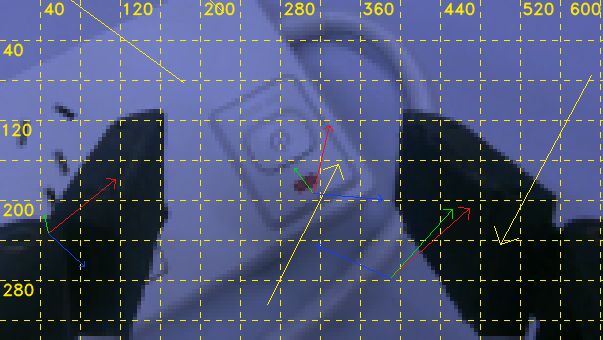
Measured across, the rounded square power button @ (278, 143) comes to 17 mm.
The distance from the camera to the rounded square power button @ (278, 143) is 139 mm.
